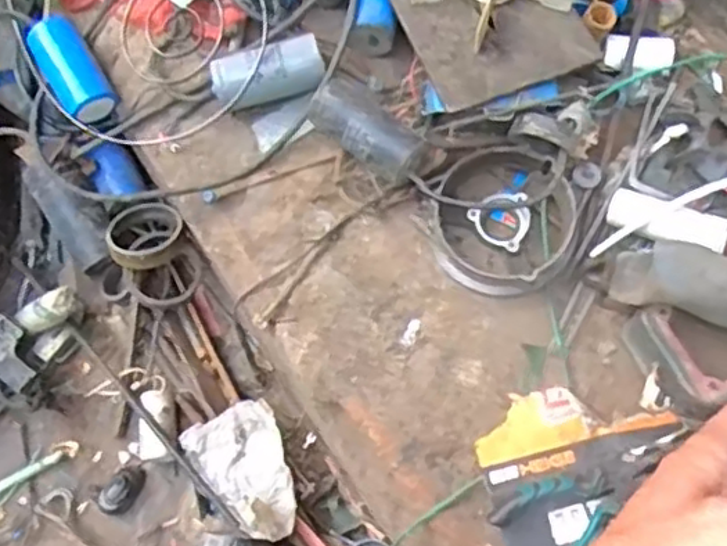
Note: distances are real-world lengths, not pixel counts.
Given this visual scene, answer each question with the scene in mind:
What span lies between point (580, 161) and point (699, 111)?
13.6cm

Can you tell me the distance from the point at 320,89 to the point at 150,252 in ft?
0.836

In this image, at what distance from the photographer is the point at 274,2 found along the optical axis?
811 millimetres

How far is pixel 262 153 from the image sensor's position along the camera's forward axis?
78.1 centimetres

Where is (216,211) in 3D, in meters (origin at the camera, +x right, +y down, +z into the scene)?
(-0.143, -0.060, 0.777)

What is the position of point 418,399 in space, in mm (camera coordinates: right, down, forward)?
(48, 110, 695)

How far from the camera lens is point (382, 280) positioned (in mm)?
714

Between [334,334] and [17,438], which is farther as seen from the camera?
[17,438]

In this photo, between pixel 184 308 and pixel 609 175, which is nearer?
pixel 609 175

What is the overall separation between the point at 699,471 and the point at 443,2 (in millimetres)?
516

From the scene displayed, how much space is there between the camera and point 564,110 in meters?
0.705

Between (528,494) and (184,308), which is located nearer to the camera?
(528,494)

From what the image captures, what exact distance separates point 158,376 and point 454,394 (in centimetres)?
34.1

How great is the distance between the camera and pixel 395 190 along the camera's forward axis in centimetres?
74.1

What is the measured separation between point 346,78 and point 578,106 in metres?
0.216

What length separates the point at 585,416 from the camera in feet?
2.168

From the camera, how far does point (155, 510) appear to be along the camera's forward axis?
82.0 cm

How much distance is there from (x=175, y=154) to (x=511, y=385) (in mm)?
393

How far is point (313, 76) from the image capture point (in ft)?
2.465

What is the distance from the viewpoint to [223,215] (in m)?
0.776

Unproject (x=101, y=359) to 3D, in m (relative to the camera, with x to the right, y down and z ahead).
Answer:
(-0.284, 0.094, 0.866)

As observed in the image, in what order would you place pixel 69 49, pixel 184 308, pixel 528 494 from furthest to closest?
pixel 184 308
pixel 69 49
pixel 528 494

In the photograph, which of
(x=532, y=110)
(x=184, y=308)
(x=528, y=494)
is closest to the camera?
(x=528, y=494)
